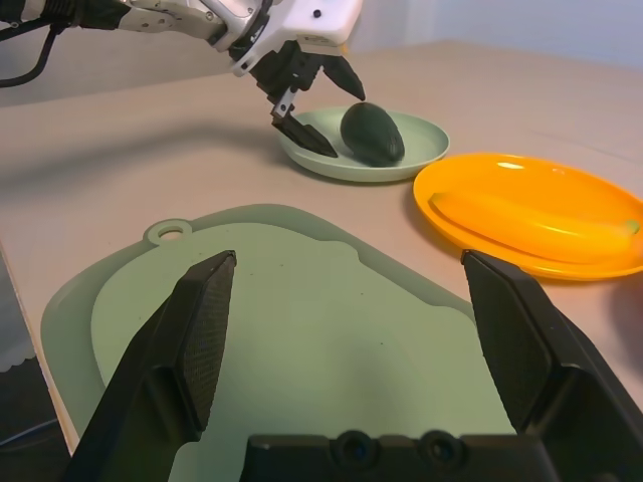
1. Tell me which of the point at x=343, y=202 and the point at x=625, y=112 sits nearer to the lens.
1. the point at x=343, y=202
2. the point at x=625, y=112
1. the point at x=343, y=202
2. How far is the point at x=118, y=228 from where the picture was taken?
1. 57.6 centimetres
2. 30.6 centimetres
2. 30.6 centimetres
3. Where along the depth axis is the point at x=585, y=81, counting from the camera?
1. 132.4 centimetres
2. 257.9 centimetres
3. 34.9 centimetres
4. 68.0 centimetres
4. 68.0 centimetres
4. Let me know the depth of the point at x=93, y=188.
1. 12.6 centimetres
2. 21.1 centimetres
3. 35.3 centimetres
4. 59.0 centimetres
3. 35.3 centimetres
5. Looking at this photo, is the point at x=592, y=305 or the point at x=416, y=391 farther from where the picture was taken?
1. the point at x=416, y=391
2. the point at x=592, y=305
2. the point at x=592, y=305
